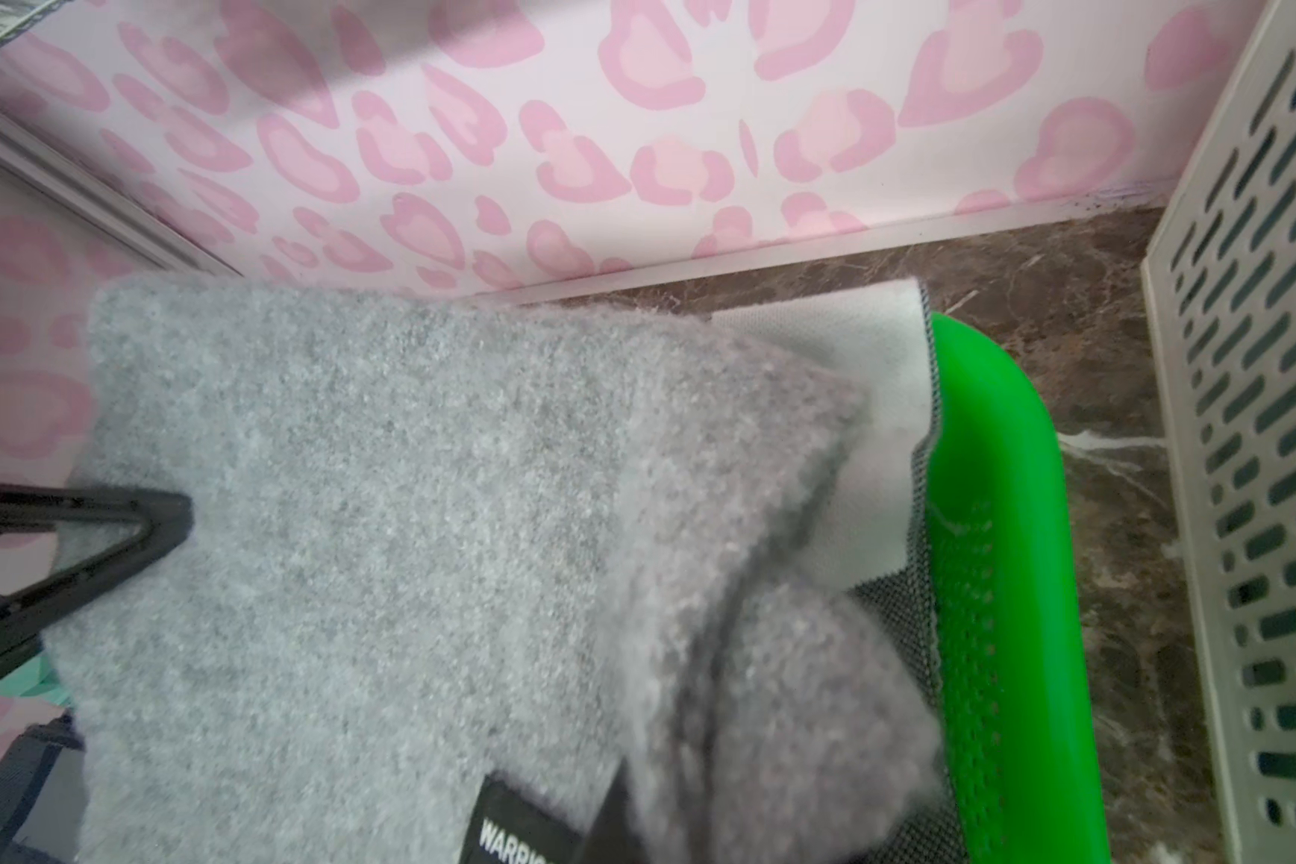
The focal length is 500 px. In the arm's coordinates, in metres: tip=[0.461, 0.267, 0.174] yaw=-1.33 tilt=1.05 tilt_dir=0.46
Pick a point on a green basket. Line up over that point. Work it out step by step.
Green basket: at (997, 514)
Spot straight below the gripper: (841, 762)
Error right in the image: about 0.069 m
Error up in the image: about 0.060 m
Image right, in the arm's axes = (cos(yaw), sin(yaw)) = (cos(-1.33), sin(-1.33)) = (0.238, -0.971)
Image up, in the arm's axes = (-sin(yaw), cos(yaw)) = (0.971, 0.238)
Move = error right * image right + error up * image up = 0.069 * (0.238, -0.971) + 0.060 * (0.971, 0.238) = (0.075, -0.053) m
New position = tip + move = (0.461, 0.267) + (0.075, -0.053) = (0.536, 0.214) m
Distance to move = sqrt(0.075^2 + (-0.053)^2) = 0.092 m
Lined up to begin with (within 0.02 m)? 0.092 >= 0.02, so no
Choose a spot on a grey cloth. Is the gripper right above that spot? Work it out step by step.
Grey cloth: at (480, 576)
Spot straight below the gripper: (841, 762)
Error right in the image: about -0.077 m
Error up in the image: about 0.040 m
Image right, in the arm's axes = (cos(yaw), sin(yaw)) = (cos(-1.33), sin(-1.33)) = (0.238, -0.971)
Image up, in the arm's axes = (-sin(yaw), cos(yaw)) = (0.971, 0.238)
Move = error right * image right + error up * image up = -0.077 * (0.238, -0.971) + 0.040 * (0.971, 0.238) = (0.021, 0.084) m
New position = tip + move = (0.461, 0.267) + (0.021, 0.084) = (0.482, 0.351) m
Distance to move = sqrt(0.021^2 + 0.084^2) = 0.087 m
Lined up (within 0.02 m)? 0.087 >= 0.02, so no
